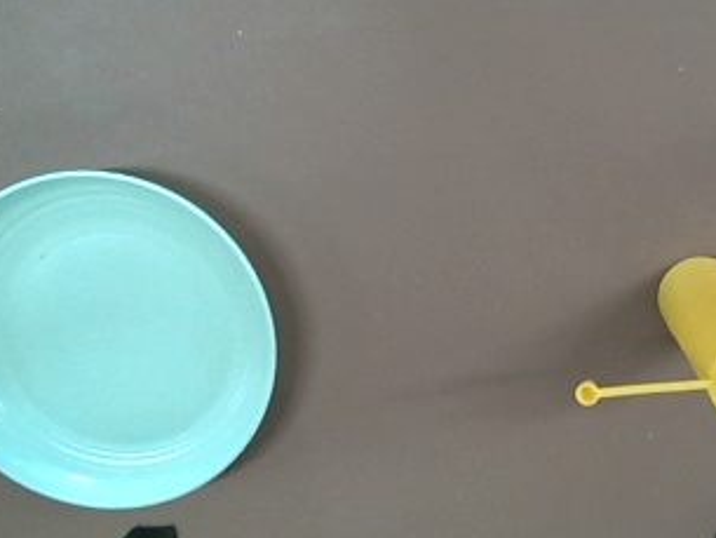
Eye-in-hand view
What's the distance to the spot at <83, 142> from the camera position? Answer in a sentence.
The spot at <83, 142> lies at roughly 54.2 centimetres from the camera.

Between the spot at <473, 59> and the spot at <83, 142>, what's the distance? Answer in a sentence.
The direct distance between the spot at <473, 59> and the spot at <83, 142> works out to 22.5 centimetres.

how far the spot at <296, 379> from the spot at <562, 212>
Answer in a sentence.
The spot at <296, 379> and the spot at <562, 212> are 18.6 centimetres apart.

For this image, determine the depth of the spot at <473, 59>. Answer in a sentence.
The depth of the spot at <473, 59> is 49.5 centimetres.

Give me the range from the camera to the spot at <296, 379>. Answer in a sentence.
The camera is separated from the spot at <296, 379> by 55.8 centimetres.

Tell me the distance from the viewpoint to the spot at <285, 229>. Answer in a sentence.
The estimated depth of the spot at <285, 229> from the camera is 53.6 centimetres.

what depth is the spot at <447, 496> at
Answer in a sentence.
The estimated depth of the spot at <447, 496> from the camera is 56.2 centimetres.

